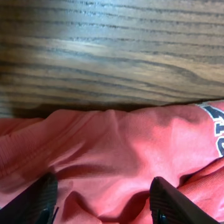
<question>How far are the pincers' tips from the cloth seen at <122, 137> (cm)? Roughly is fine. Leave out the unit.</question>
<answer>3</answer>
